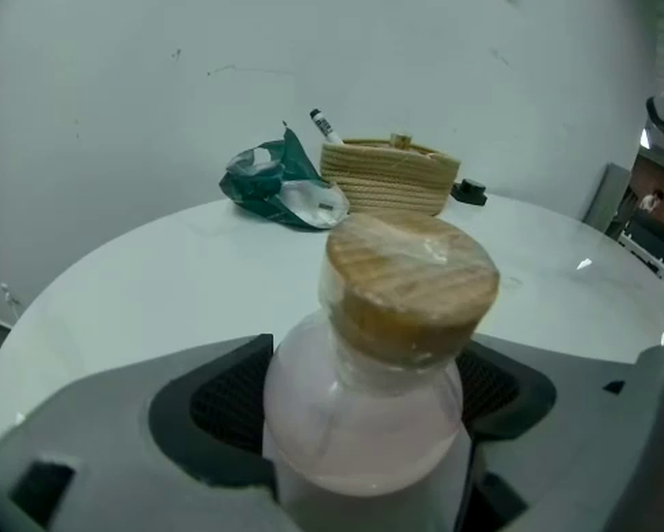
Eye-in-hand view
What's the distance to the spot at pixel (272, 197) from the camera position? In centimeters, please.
~20.7cm
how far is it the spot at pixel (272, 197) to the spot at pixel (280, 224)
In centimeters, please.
~4.0cm
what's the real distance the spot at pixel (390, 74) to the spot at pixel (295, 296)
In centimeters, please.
~36.8cm
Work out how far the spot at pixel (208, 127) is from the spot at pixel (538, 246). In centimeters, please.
~57.6cm
